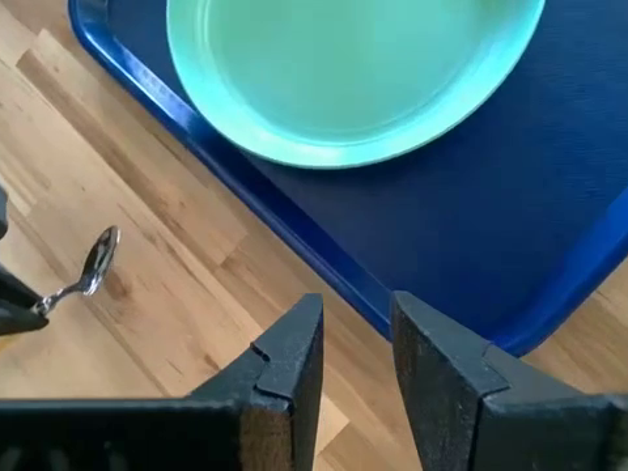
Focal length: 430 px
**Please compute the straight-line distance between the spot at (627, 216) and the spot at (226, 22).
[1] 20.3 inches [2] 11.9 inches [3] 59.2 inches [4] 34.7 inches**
2

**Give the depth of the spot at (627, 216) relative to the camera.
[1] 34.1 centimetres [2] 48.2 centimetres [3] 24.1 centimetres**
3

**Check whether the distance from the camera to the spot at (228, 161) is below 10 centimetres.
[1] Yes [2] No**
2

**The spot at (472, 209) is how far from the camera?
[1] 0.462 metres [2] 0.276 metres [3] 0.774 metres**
2

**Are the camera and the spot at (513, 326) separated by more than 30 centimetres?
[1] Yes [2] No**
2

